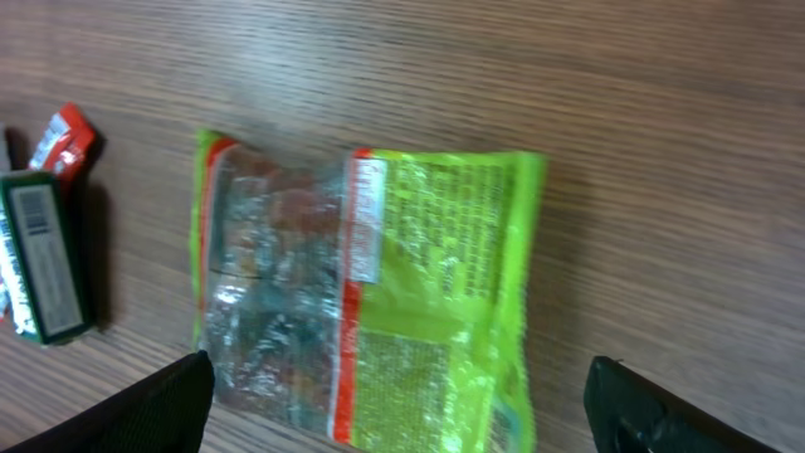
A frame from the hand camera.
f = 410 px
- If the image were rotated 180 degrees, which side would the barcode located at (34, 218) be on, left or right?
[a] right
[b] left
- a
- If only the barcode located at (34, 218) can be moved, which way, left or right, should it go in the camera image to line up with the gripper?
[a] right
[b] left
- a
